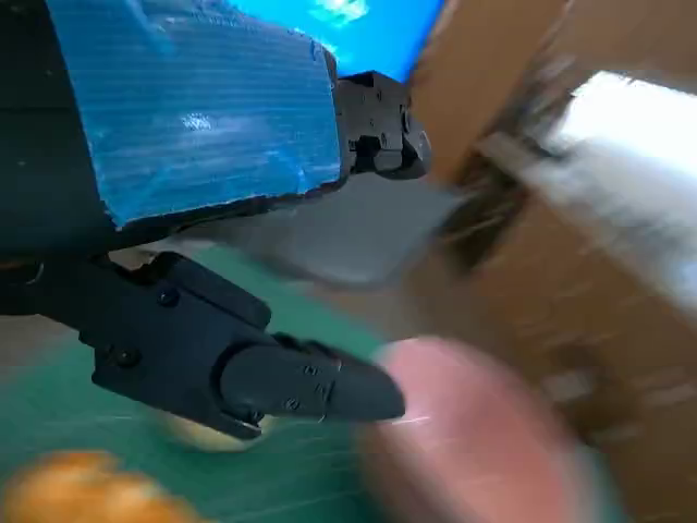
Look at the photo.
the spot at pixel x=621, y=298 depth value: 1.80 m
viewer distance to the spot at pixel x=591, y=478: 0.49 m
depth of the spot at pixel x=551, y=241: 2.26 m
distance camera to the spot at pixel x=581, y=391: 1.66 m
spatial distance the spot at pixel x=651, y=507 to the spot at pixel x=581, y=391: 0.42 m
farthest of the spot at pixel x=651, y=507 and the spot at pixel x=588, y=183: The spot at pixel x=588, y=183
